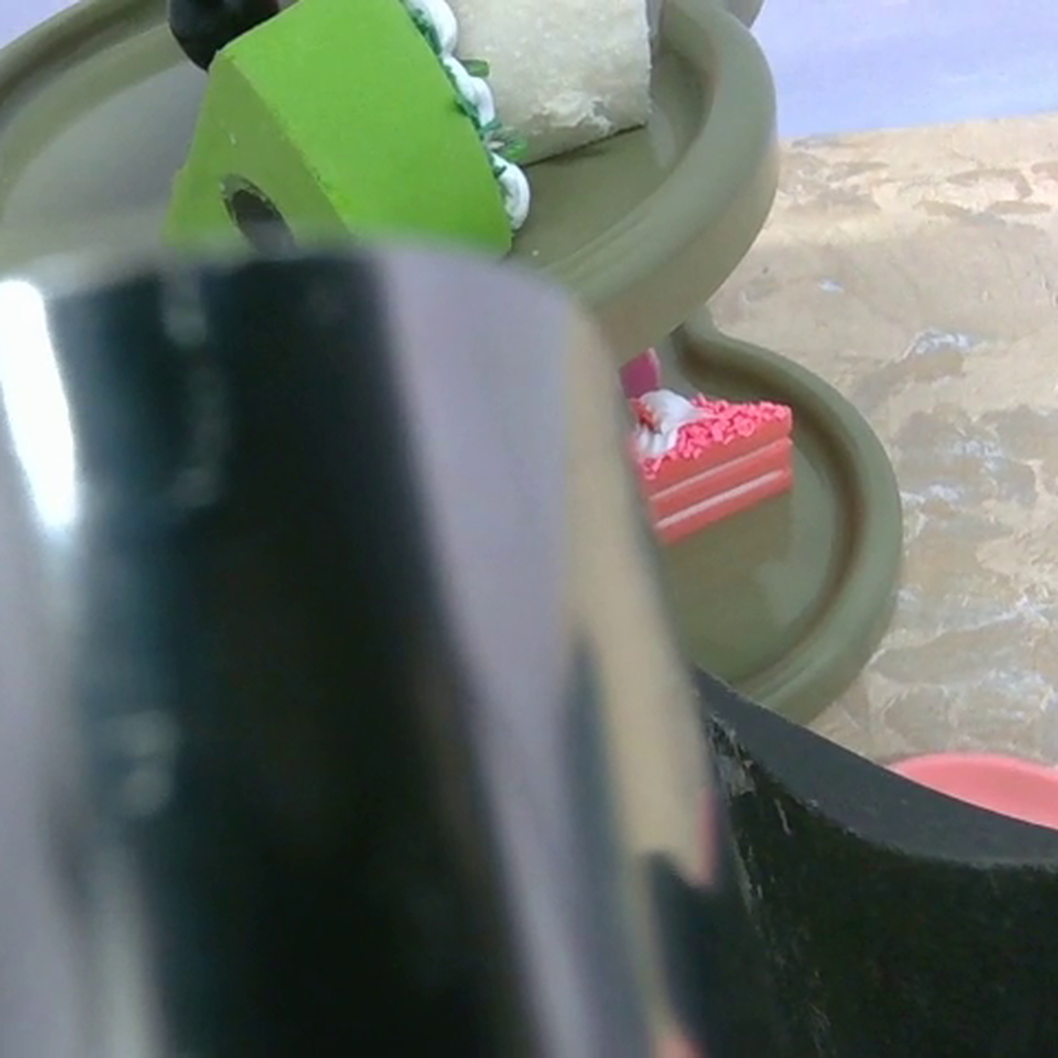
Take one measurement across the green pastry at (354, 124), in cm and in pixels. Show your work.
Real size ≈ 4.6 cm
Endpoints: (197, 121), (499, 128)
Apparent size = √((499 - 197)² + (128 - 121)²) = 302 px
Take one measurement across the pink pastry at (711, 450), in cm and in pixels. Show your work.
Real size ≈ 3.5 cm
Endpoints: (711, 400), (711, 525)
Apparent size = 525 - 400 = 125 px
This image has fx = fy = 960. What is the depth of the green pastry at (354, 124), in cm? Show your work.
Depth = focal length · real size / apparent size = 960 · 4.6 / 302 = 14.6 cm
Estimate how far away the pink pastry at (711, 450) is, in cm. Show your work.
Depth = focal length · real size / apparent size = 960 · 3.5 / 125 = 26.9 cm
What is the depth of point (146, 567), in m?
0.093
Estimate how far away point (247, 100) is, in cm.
13.1
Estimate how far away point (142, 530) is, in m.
0.094
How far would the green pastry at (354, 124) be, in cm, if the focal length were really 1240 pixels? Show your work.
Depth = focal length · real size / apparent size = 1240 · 4.6 / 302 = 18.9 cm
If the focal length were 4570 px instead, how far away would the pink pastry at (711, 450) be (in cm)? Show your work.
Depth = focal length · real size / apparent size = 4570 · 3.5 / 125 = 128.0 cm
